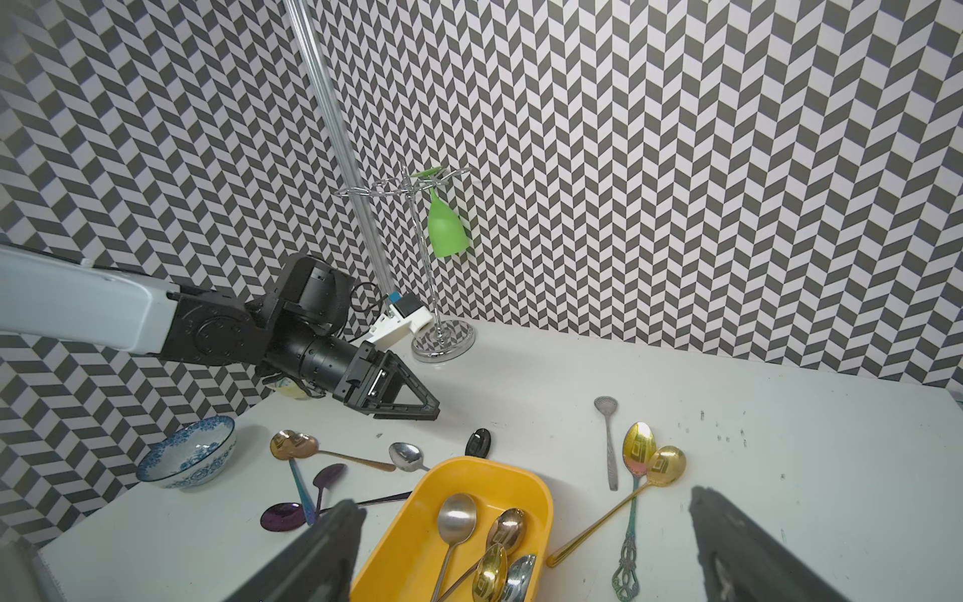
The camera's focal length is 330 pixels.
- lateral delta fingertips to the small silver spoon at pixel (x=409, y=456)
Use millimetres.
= left by 147
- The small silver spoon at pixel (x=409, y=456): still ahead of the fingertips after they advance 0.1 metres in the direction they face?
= yes
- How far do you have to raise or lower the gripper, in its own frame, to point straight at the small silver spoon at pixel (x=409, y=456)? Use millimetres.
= down by 303
